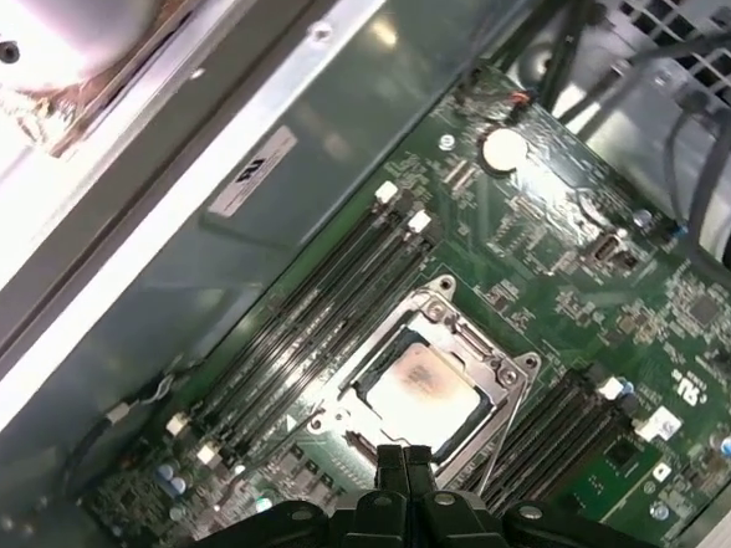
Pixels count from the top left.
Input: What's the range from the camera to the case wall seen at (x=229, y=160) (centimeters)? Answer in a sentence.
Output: The case wall seen at (x=229, y=160) has a depth from the camera of 9.7 cm.
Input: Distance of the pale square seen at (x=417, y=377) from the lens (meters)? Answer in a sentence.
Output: Looking through the camera, the pale square seen at (x=417, y=377) is about 0.232 m away.
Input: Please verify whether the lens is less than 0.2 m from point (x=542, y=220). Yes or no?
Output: no
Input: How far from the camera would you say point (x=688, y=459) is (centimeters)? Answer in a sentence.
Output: The z-distance from the camera to point (x=688, y=459) is 23.0 cm.
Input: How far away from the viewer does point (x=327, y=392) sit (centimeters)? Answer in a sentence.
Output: The range from the camera to point (x=327, y=392) is 24.2 cm.
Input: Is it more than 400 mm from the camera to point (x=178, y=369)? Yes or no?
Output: no
